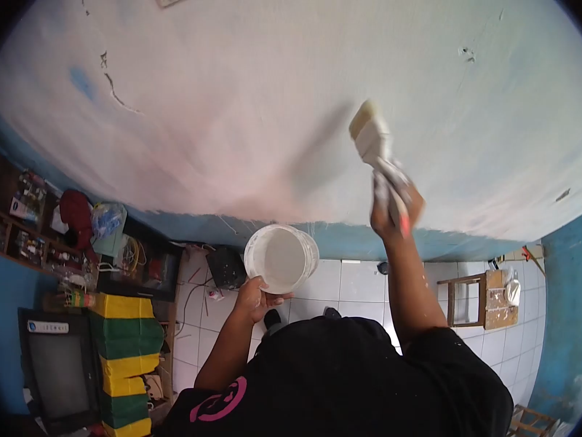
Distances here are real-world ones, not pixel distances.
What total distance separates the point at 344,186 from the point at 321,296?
909 mm

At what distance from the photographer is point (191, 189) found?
0.635 meters

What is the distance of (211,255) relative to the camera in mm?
1225

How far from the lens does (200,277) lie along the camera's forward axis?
137.4cm

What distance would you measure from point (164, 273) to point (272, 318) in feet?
2.449

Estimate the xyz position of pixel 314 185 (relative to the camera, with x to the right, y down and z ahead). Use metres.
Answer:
(0.060, -0.086, 0.573)

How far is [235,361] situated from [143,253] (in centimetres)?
93.5

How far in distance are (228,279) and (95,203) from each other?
0.815 meters

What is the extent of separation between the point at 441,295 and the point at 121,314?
5.824ft

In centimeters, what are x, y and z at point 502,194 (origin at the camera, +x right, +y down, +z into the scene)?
(60.2, -7.7, 42.2)

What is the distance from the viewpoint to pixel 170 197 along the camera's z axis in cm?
70.6

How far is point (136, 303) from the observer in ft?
2.829

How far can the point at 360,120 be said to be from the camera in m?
0.291

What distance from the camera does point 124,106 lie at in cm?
30.1

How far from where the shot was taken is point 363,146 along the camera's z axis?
0.994 ft

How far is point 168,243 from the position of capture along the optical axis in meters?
1.275

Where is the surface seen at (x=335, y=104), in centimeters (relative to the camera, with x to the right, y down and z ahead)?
(6.9, -18.1, 31.7)
